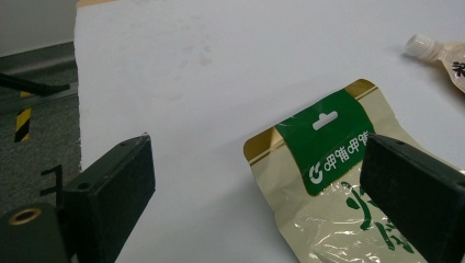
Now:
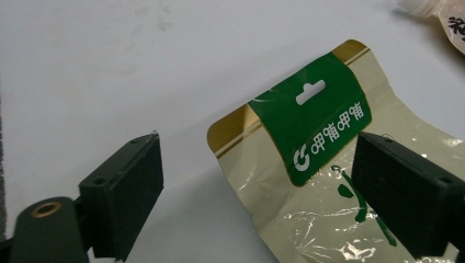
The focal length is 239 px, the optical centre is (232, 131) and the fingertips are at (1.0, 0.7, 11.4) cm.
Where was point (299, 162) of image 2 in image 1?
[314, 176]
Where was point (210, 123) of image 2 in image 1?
[246, 138]
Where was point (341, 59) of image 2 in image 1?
[352, 95]
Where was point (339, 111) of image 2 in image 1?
[349, 137]
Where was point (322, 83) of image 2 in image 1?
[335, 114]
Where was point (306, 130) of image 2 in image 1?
[321, 151]
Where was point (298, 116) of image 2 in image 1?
[314, 139]
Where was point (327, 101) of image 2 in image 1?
[339, 128]
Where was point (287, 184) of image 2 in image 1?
[303, 193]
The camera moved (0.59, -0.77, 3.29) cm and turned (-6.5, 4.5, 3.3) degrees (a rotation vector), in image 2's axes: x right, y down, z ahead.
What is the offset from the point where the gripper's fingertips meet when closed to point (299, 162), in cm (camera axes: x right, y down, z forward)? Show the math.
Same point in image 1: (314, 176)
Lens distortion: small
With the camera's turn undone = (314, 176) rotated by (6.5, -4.5, -3.3) degrees = (294, 144)
Parallax in y = 144 - 162 = -18 px
Pixels from centre = 144 - 131 = 13 px
Depth = (focal length × move down - pixels from centre × move ahead) / parallax = (239 × (-0.77) - 13 × 3.29) / (-18) = (-184.03 - 42.77) / (-18) = -226.8 / (-18) = 12.6 cm
Right of the camera = (x - centre x) × depth / focal length = (299 - 232) × 12.6 / 239 = 3.5 cm
Down from the camera = (y - centre y) × depth / focal length = (162 - 131) × 12.6 / 239 = 1.6 cm
Offset = (right, down, depth) - fingertips = (3.5, 1.6, 12.6) - (1.0, 0.7, 11.4) = (2.5, 0.9, 1.2) cm
Is that point where the fingertips would close? maybe
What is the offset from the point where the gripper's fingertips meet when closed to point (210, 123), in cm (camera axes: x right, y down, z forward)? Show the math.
Same point in image 1: (246, 138)
Lens distortion: small, but the parallax is too slight for a reliable depth
Depth ≈ 14.9 cm
Right of the camera = (x - centre x) × depth / focal length = (210 - 232) × 14.9 / 239 = -1.4 cm
Down from the camera = (y - centre y) × depth / focal length = (123 - 131) × 14.9 / 239 = -0.5 cm
Offset = (right, down, depth) - fingertips = (-1.4, -0.5, 14.9) - (1.0, 0.7, 11.4) = (-2.4, -1.2, 3.5) cm
Is that point where the fingertips would close? no
